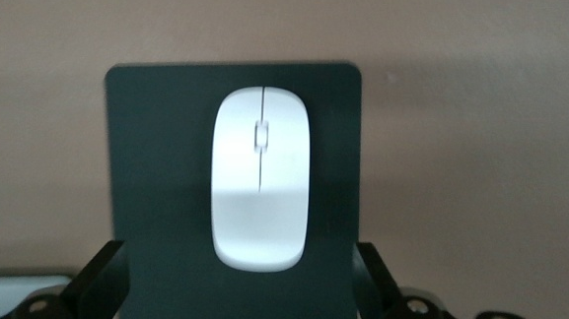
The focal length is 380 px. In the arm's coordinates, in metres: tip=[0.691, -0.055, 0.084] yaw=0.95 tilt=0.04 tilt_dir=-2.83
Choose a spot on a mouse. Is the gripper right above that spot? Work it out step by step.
Mouse: pixel (261, 178)
Spot straight below the gripper: (251, 213)
Error right in the image ≈ 0.007 m
Error up in the image ≈ 0.021 m
Image right, in the arm's axes = (cos(yaw), sin(yaw)) = (cos(0.95), sin(0.95)) = (0.582, 0.813)
Image up, in the arm's axes = (-sin(yaw), cos(yaw)) = (-0.813, 0.582)
Move = error right × image right + error up × image up = 0.007 × (0.582, 0.813) + 0.021 × (-0.813, 0.582) = (-0.013, 0.018) m
New position = tip + move = (0.691, -0.055) + (-0.013, 0.018) = (0.678, -0.037) m
Length of the move = √((-0.013)² + 0.018²) = 0.022 m
Lined up (within 0.02 m)? 0.022 ≥ 0.02, so no
